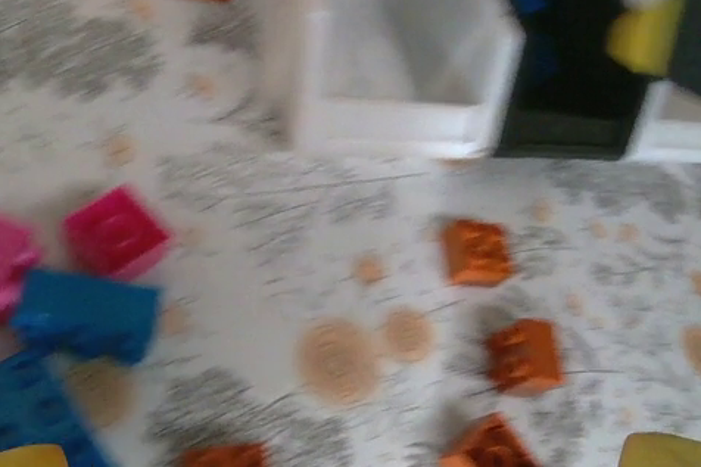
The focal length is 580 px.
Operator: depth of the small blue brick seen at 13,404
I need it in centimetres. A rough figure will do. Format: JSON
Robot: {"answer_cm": 19}
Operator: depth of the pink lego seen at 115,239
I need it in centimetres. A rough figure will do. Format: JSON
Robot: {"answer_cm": 23}
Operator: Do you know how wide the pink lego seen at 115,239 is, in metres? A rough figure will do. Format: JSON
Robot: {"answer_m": 0.03}
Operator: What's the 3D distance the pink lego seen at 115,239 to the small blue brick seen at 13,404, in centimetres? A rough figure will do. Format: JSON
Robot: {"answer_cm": 7}
